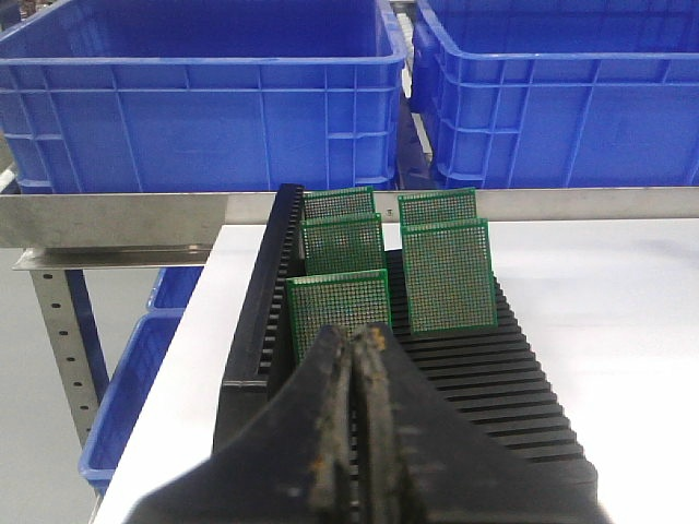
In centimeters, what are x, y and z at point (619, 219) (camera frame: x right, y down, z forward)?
(30.5, -2.0, 61.0)

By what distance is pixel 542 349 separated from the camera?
1.324ft

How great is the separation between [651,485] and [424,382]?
0.278 meters

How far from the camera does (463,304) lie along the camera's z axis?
1.222 ft

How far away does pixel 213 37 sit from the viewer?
797 millimetres

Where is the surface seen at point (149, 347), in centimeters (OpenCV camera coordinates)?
(-35.2, 19.2, 94.1)

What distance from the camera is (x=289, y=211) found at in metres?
0.402

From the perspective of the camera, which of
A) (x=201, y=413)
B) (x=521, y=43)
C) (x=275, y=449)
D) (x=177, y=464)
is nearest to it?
(x=275, y=449)

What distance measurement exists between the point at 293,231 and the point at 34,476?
981 millimetres

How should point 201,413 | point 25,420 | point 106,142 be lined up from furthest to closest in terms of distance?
1. point 25,420
2. point 106,142
3. point 201,413

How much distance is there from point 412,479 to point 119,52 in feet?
2.868

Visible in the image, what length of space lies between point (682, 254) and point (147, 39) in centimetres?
74.7

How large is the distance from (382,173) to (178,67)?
0.234 metres

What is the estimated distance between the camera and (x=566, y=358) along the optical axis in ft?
1.296

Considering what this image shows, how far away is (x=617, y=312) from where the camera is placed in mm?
446

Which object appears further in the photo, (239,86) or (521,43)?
(521,43)

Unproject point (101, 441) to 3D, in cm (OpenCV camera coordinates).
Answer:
(-37.6, 30.7, 81.4)

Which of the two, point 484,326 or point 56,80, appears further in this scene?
point 56,80

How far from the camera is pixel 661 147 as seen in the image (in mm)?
583

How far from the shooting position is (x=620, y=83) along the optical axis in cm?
53.8

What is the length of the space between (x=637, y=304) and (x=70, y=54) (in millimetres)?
715

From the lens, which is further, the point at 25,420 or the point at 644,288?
the point at 25,420

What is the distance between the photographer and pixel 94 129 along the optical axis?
55.0 centimetres
